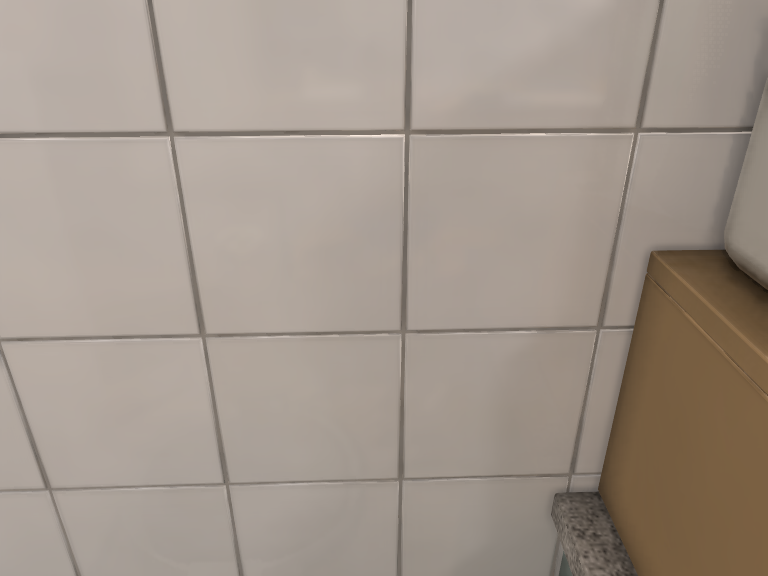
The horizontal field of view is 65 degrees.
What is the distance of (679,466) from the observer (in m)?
0.405

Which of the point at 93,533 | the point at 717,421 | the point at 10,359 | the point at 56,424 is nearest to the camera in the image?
the point at 717,421

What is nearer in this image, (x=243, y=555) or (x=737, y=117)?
(x=737, y=117)

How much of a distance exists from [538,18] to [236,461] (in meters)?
0.411

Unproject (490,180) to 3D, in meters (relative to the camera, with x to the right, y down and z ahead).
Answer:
(0.073, -0.073, 0.412)

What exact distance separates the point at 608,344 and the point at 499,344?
87 millimetres

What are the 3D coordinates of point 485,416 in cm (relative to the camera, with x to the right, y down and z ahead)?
(8.5, 10.8, 50.6)

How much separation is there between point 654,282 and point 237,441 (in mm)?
352

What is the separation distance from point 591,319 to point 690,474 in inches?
5.05

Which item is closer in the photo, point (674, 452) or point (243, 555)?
point (674, 452)

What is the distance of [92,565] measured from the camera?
1.870ft

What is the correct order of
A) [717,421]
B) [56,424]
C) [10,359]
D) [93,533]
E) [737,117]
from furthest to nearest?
[93,533], [56,424], [10,359], [737,117], [717,421]

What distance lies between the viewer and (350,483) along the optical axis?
53.6 centimetres

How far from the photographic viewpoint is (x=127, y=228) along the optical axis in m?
0.418

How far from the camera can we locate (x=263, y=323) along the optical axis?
457mm

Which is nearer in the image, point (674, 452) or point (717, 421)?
point (717, 421)

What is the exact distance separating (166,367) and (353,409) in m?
0.152

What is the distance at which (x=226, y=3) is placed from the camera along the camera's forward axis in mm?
356

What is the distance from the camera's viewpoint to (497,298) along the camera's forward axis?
17.91 inches

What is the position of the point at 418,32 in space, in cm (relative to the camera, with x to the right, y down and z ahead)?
(2.1, -15.5, 36.7)

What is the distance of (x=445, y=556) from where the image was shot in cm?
58.4

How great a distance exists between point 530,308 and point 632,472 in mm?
156

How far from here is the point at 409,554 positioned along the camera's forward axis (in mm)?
581
